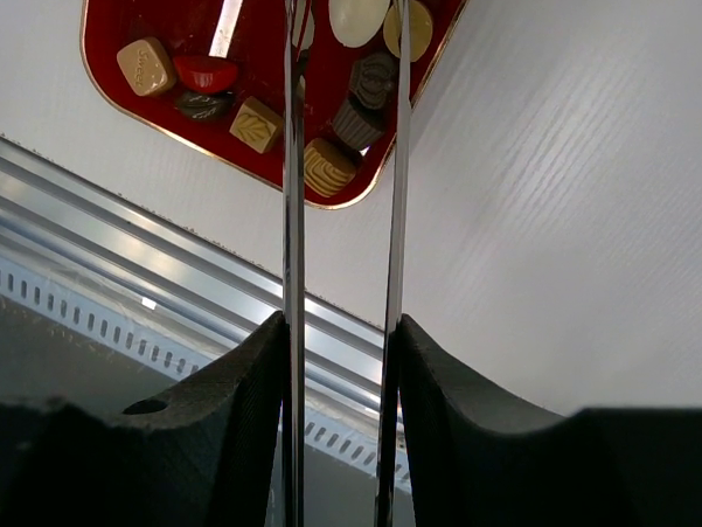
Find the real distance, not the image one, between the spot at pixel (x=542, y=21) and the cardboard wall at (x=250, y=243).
I can't find the cardboard wall in this picture.

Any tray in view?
Yes.

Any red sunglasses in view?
No.

